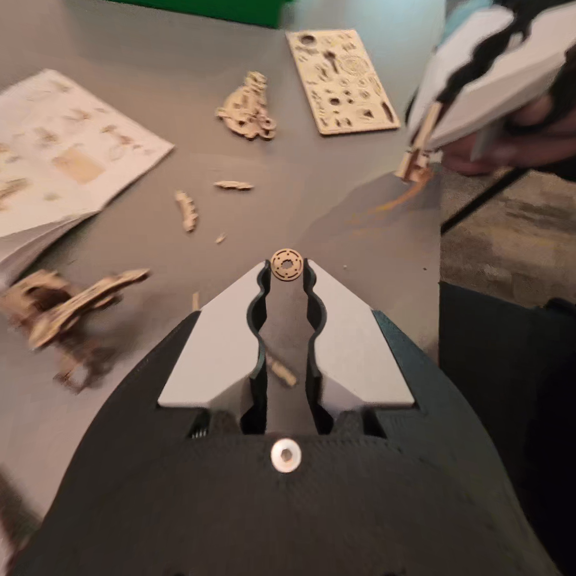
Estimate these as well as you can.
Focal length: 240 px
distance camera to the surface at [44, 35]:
0.264 metres
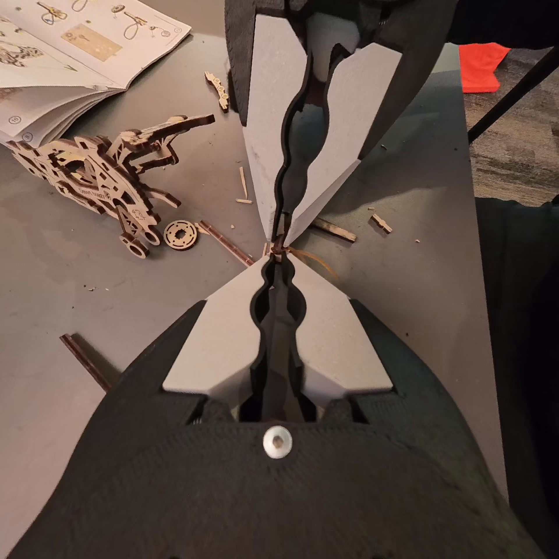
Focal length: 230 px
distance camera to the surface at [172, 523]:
0.039 metres
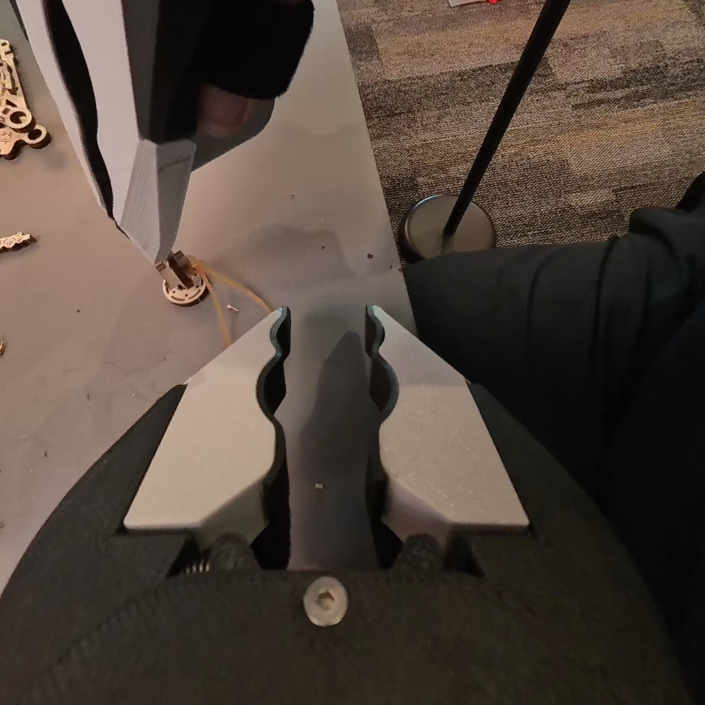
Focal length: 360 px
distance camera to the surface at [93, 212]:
0.181 metres
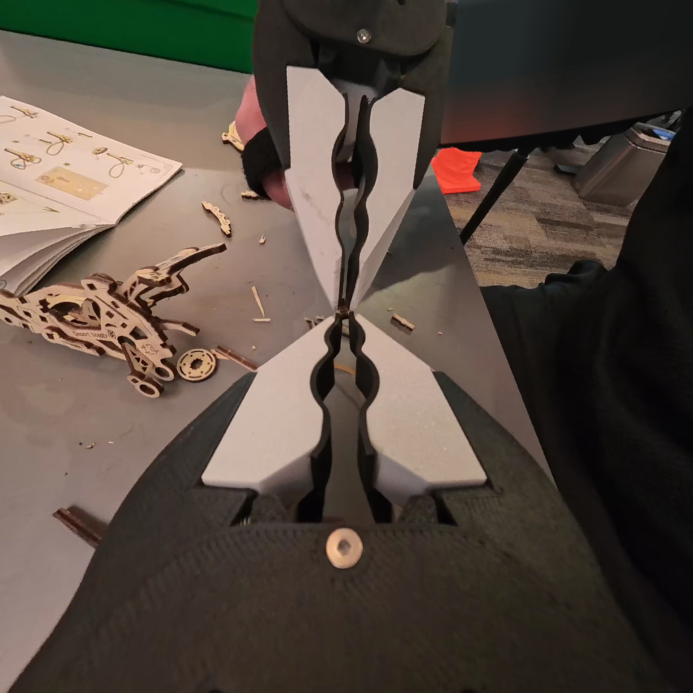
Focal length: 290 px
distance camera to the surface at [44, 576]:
0.120 metres
